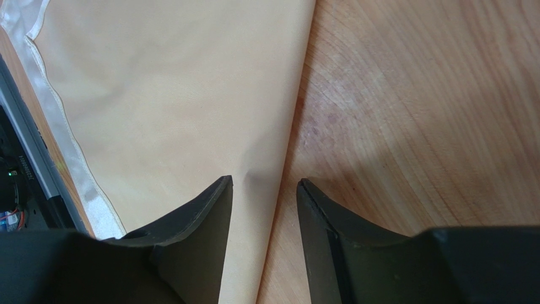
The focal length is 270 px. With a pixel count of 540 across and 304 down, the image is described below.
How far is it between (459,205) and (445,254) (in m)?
0.106

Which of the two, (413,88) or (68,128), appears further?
(68,128)

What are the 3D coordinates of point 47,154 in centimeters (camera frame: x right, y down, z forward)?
(-24.9, 0.4, 30.6)

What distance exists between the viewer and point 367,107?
128 mm

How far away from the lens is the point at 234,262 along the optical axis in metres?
0.186

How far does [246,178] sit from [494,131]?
124mm

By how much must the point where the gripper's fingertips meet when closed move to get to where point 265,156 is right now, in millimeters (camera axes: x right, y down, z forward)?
(0, -14, 11)

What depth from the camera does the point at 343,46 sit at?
130 millimetres

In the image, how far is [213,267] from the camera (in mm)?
91

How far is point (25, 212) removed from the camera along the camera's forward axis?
0.326m

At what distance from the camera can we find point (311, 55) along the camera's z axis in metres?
0.138

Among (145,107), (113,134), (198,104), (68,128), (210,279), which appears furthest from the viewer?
(68,128)

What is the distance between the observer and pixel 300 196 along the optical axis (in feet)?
0.417

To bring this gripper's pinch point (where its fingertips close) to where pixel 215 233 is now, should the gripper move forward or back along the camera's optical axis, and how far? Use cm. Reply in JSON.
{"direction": "back", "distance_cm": 5.5}

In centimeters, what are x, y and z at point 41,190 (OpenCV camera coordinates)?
(-26.6, 4.6, 31.7)

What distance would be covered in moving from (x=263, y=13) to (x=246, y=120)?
60 millimetres

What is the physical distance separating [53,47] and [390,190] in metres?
0.321

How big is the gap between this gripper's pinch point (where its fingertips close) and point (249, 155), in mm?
24

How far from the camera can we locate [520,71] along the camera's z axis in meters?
0.100

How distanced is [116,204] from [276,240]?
16.7 centimetres

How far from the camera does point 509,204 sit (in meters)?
0.108

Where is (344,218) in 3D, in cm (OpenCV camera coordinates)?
(2.5, 2.2, 8.7)

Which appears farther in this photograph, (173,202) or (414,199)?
(173,202)

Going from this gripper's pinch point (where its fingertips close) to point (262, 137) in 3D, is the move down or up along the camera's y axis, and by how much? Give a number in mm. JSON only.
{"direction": "up", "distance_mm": 25}

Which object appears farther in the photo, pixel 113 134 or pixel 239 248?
pixel 113 134

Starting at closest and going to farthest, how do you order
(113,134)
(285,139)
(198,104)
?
(285,139)
(198,104)
(113,134)

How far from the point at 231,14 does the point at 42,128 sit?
275 millimetres
